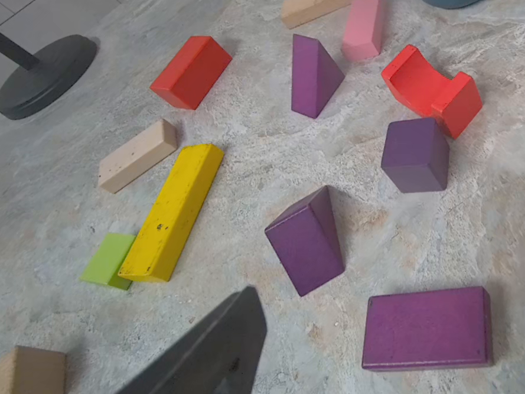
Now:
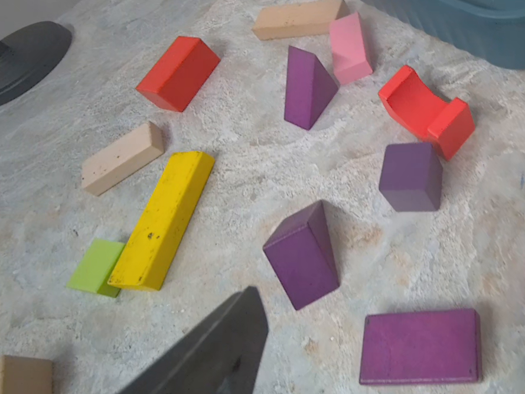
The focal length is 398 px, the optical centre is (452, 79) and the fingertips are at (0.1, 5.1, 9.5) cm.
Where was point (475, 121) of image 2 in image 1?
[483, 98]
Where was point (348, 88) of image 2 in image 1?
[354, 75]
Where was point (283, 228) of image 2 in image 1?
[286, 213]
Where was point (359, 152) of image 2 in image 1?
[365, 136]
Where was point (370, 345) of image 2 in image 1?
[373, 328]
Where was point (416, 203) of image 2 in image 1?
[422, 183]
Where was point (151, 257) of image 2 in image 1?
[159, 248]
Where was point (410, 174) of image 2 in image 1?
[413, 149]
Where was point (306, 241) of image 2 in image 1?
[309, 224]
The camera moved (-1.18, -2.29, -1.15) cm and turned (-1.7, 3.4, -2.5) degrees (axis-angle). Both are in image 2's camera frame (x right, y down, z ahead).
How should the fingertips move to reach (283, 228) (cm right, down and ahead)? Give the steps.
In image 1: (286, 213)
Lens distortion: small
Corrected for the turn = (286, 213) rotated by (1.7, -3.4, 2.5) degrees = (254, 195)
Disparity in y = 195 − 228 = -33 px
Pixels from centre = 195 − 79 = 116 px
Depth = (focal length × move down − pixels from centre × move ahead) / disparity = (398 × (-2.29) − 116 × (-1.15)) / (-33) = (-911.42 − (-133.4)) / (-33) = -778.02 / (-33) = 23.6 cm
Right of the camera ≈ -10.1 cm
Down from the camera ≈ 8.2 cm
From the fingertips = (right, down, depth) − fingertips = (-10.1, 8.2, 23.6) − (0.1, 5.1, 9.5) = (-10.2, 3.1, 14.1) cm
Between the fingers? no
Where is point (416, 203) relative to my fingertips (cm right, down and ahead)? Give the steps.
In image 1: (422, 183)
Lens distortion: small
Corrected for the turn = (422, 183) rotated by (1.7, -3.4, 2.5) degrees = (394, 169)
Disparity in y = 169 − 203 = -34 px
Pixels from centre = 169 − 79 = 90 px
Depth = (focal length × move down − pixels from centre × move ahead) / disparity = (398 × (-2.29) − 90 × (-1.15)) / (-34) = (-911.42 − (-103.5)) / (-34) = -807.92 / (-34) = 23.8 cm
Right of the camera ≈ -2.2 cm
Down from the camera ≈ 6.9 cm
From the fingertips = (right, down, depth) − fingertips = (-2.2, 6.9, 23.8) − (0.1, 5.1, 9.5) = (-2.3, 1.8, 14.3) cm
Between the fingers? no
